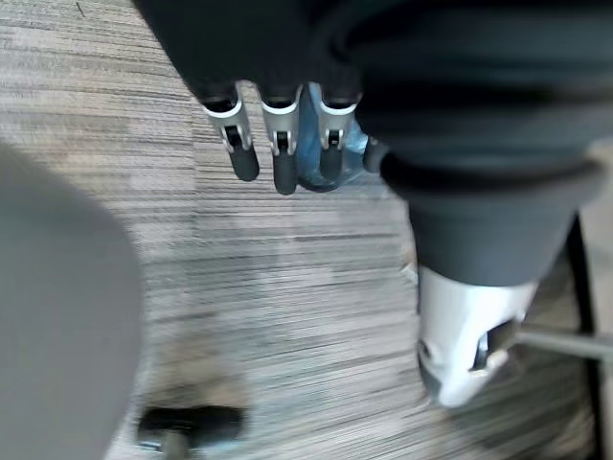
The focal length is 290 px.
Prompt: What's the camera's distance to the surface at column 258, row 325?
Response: 583 mm

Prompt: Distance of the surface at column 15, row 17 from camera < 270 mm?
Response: No

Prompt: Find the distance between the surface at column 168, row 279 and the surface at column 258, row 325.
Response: 192 mm

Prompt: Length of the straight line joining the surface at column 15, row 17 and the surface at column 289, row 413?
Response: 902 mm

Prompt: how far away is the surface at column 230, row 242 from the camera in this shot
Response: 584 mm

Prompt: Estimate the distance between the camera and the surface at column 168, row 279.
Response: 538 mm

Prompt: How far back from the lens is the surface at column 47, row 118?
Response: 506 mm

